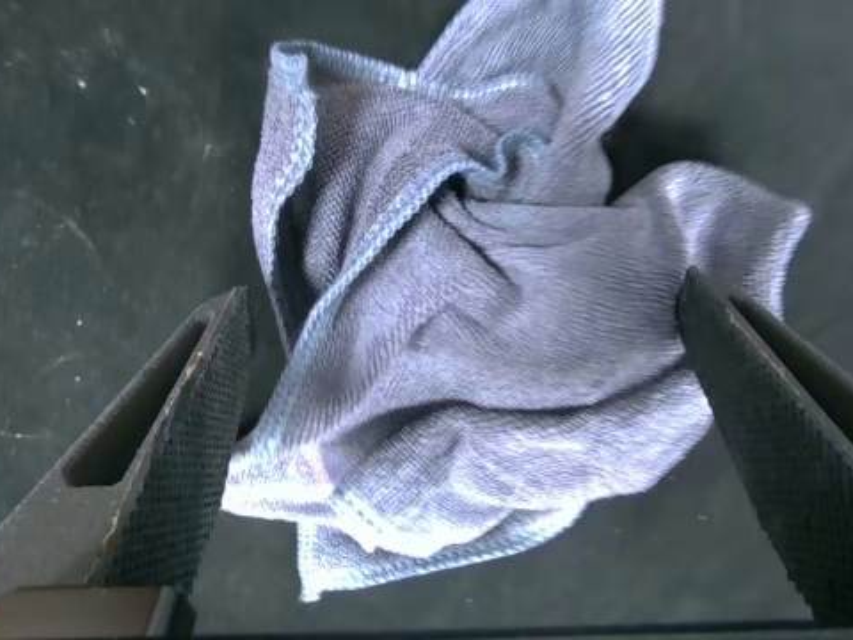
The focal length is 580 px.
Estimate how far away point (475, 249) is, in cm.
12.6
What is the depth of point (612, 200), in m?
0.16
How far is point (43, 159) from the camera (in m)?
0.14
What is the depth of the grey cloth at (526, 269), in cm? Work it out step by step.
Real size ≈ 12.9 cm
Opposite edges: (281, 324), (805, 208)
Size in pixels = √((805 - 281)² + (324 - 208)²) = 537 px
Depth = focal length × real size / size in pixels = 580 × 12.9 / 537 = 13.9 cm
